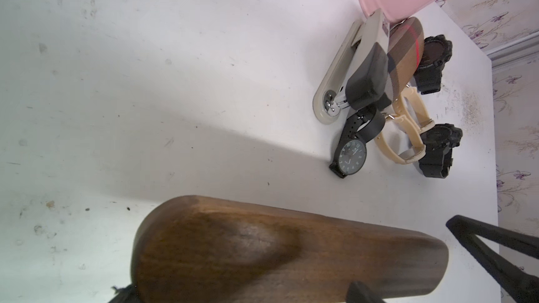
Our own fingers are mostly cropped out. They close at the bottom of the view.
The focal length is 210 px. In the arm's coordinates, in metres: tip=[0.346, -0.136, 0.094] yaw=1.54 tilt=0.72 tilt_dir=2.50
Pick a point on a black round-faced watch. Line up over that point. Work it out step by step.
Black round-faced watch: at (350, 150)
Going straight down, the gripper lands at: (243, 290)
Error right in the image ≈ 0.168 m
Error up in the image ≈ 0.089 m
Image right, in the arm's axes = (cos(yaw), sin(yaw)) = (cos(1.54), sin(1.54)) = (0.031, 1.000)
Image up, in the arm's axes = (-sin(yaw), cos(yaw)) = (-1.000, 0.031)
Move = error right × image right + error up × image up = 0.168 × (0.031, 1.000) + 0.089 × (-1.000, 0.031) = (-0.084, 0.171) m
New position = tip + move = (0.346, -0.136) + (-0.084, 0.171) = (0.262, 0.035) m
Length of the move = √((-0.084)² + 0.171²) = 0.191 m
Lined up to begin with (within 0.02 m)? 0.191 ≥ 0.02, so no
